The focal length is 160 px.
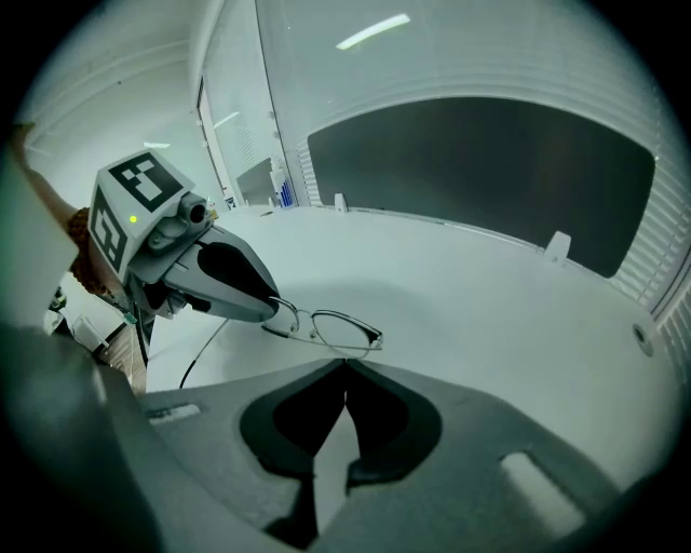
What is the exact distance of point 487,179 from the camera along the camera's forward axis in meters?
0.205

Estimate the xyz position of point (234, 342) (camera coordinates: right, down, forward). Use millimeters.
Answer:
(-142, 87, 174)

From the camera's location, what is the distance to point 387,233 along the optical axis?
327 millimetres

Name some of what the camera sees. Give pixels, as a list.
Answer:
- dark panel (487, 174)

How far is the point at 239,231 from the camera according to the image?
0.576 meters

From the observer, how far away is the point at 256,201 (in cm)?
94.6

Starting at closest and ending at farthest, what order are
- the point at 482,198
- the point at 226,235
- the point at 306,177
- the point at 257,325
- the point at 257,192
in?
the point at 226,235 < the point at 257,325 < the point at 482,198 < the point at 306,177 < the point at 257,192

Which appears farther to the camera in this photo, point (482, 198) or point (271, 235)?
point (271, 235)

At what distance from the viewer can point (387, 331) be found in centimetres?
16.2

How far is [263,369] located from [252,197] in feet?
3.833

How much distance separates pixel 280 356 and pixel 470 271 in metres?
0.269

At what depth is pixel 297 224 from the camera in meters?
0.485

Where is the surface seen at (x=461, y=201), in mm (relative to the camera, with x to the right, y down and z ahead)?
(221, -140, 261)

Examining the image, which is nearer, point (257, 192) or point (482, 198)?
point (482, 198)

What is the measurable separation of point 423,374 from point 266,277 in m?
0.181

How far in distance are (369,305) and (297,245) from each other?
9.55 inches

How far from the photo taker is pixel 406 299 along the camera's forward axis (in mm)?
189

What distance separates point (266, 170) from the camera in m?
0.667
